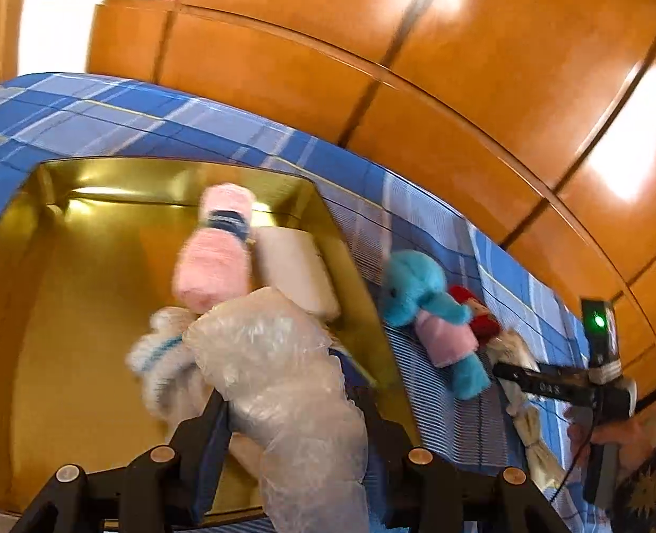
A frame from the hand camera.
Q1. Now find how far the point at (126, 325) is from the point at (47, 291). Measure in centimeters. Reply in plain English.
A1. From the point at (47, 291) to the point at (126, 325) it is 7.3 centimeters.

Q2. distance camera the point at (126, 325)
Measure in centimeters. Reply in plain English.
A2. Measured from the camera, the point at (126, 325) is 19.0 centimeters away.

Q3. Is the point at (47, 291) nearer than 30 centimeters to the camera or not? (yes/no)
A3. yes

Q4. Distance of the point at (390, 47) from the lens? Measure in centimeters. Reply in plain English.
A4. From the viewpoint of this photo, the point at (390, 47) is 42.2 centimeters away.

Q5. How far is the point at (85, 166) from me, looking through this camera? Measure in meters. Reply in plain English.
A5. From the viewpoint of this photo, the point at (85, 166) is 0.221 meters away.

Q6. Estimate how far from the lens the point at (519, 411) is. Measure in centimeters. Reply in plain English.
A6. Along the camera's viewing axis, the point at (519, 411) is 28.7 centimeters out.

